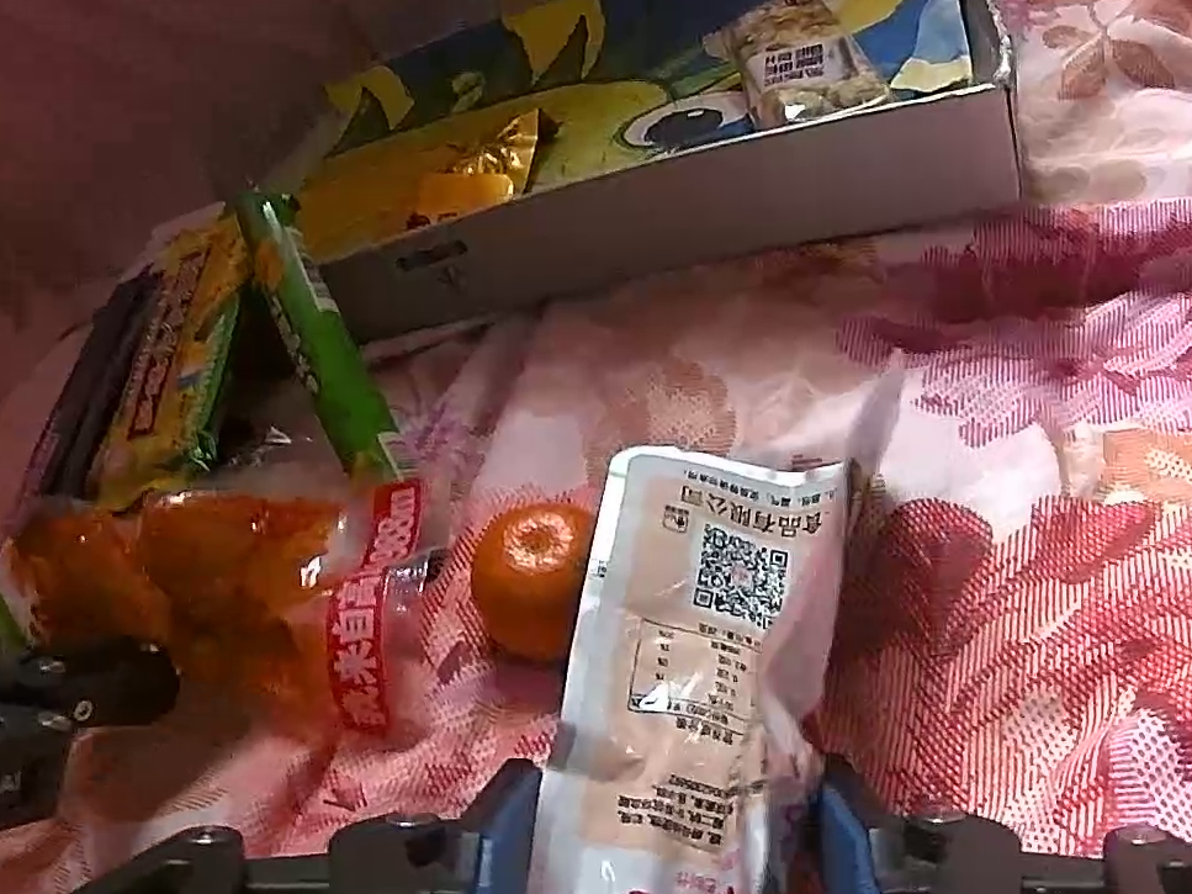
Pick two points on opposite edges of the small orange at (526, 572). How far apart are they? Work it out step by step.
Real size: about 3.3 cm
Edges: (511, 652), (540, 503)
Apparent size = sqrt((540 - 511)^2 + (652 - 503)^2) = 152 px
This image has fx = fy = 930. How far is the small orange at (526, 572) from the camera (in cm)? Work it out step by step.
Depth = focal length * real size / apparent size = 930 * 3.3 / 152 = 20.2 cm
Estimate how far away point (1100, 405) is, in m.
0.200
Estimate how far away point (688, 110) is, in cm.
32.8
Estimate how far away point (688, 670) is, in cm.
14.0
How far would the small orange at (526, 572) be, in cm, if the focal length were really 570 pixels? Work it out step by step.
Depth = focal length * real size / apparent size = 570 * 3.3 / 152 = 12.4 cm
